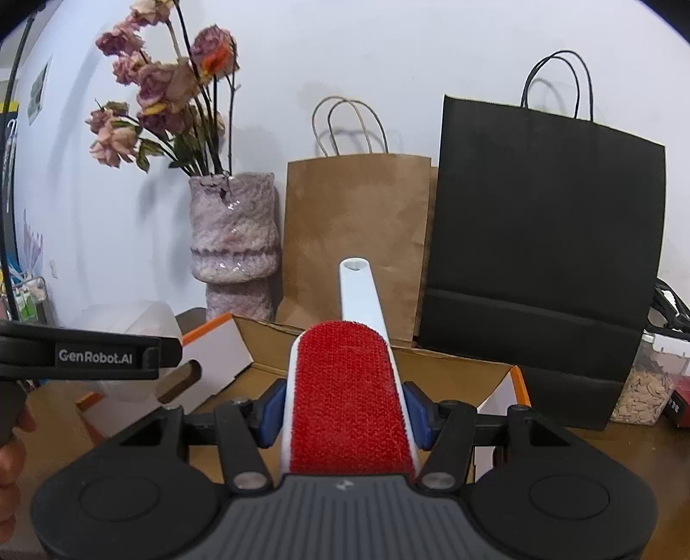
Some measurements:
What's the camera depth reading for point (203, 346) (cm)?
32.7 cm.
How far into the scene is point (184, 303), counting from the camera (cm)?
64.7 cm.
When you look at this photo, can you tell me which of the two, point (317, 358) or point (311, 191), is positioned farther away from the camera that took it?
Point (311, 191).
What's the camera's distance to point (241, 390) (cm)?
34.4 cm.
